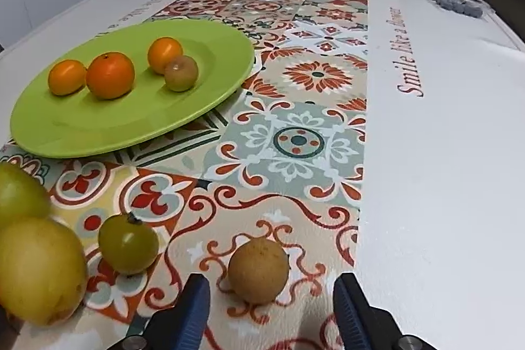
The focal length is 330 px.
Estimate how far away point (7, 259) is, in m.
0.101
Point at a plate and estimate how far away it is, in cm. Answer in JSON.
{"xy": [49, 125], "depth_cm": 20.9}
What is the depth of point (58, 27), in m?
0.420
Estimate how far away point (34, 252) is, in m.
0.104
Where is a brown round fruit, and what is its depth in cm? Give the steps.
Location: (259, 267)
Opposite edges: (244, 299), (273, 241)
Span in pixels = sqrt((273 - 244)^2 + (299 - 241)^2) = 65 px
True span ≈ 2.7 cm
Distance = focal length * true span / span in pixels = 330 * 2.7 / 65 = 13.7 cm
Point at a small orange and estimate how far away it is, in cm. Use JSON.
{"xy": [167, 48], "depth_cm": 24.3}
